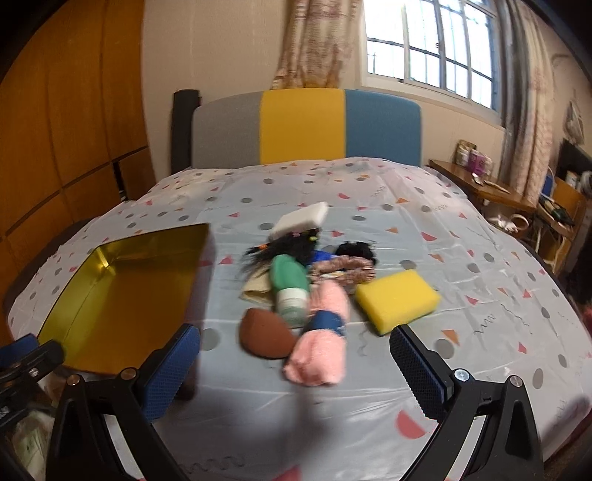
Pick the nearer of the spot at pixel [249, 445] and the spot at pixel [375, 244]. The spot at pixel [249, 445]
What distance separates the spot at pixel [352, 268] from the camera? 31 cm
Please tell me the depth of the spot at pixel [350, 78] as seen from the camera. 93 cm
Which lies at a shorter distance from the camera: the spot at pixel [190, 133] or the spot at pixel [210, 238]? The spot at pixel [210, 238]
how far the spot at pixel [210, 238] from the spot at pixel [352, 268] 22 cm
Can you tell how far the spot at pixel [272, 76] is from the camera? 96 cm
